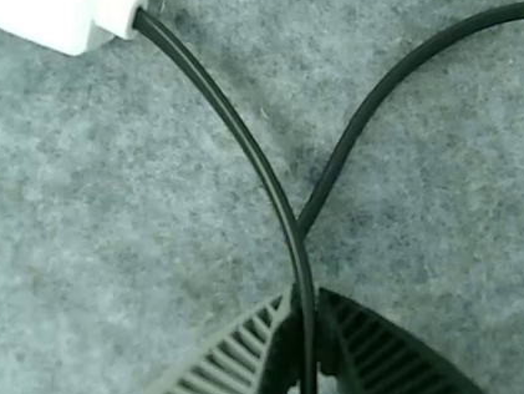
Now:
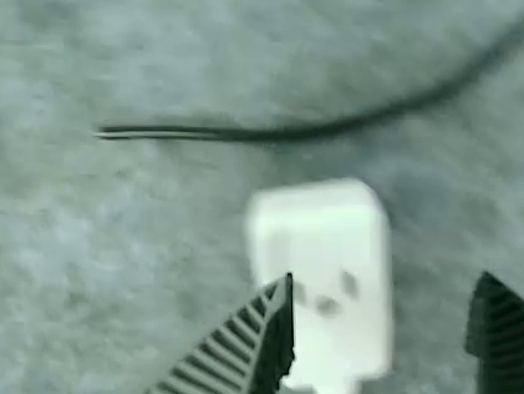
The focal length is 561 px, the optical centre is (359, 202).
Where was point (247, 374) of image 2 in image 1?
on the gripper
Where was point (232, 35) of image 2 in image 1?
[486, 225]
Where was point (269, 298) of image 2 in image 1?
on the gripper
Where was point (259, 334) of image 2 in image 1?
on the gripper
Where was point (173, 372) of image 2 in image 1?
on the gripper
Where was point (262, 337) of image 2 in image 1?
on the gripper
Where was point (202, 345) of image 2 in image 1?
on the gripper
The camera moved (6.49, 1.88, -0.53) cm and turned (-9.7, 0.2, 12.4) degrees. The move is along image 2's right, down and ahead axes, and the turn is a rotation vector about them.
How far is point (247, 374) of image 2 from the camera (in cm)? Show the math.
Match in image 1: it moves with the camera, so can't triangulate
Depth ≈ 9.2 cm
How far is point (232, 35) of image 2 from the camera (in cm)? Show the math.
Match in image 1: (486, 225)
Lens distortion: small
With the camera's turn undone = (486, 225) rotated by (9.7, -0.2, -12.4) degrees = (477, 102)
Disparity in x = 477 - 232 = 245 px
Pixels from centre = 477 - 359 = 118 px
Depth = (focal length · move right - pixels from centre · move ahead) / disparity = (561 · 6.49 - 118 · (-0.53)) / 245 = (3640.89 - (-62.54)) / 245 = 3703.43 / 245 = 15.1 cm
